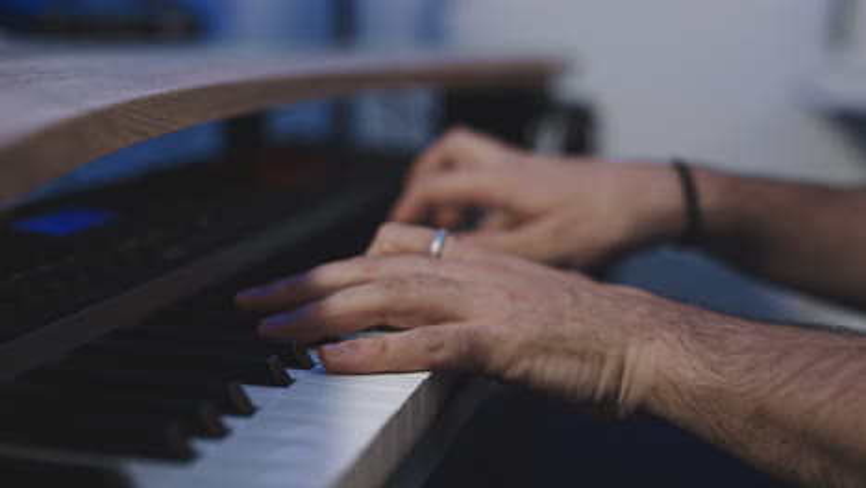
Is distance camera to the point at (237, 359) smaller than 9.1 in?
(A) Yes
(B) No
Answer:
B
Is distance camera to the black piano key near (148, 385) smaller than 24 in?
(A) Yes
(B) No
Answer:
A
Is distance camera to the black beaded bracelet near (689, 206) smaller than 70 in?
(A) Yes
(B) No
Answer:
A
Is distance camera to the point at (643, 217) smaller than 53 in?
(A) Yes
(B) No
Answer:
A
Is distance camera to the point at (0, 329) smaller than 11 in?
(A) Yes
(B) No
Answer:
B
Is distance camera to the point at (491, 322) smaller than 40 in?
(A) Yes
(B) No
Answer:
A
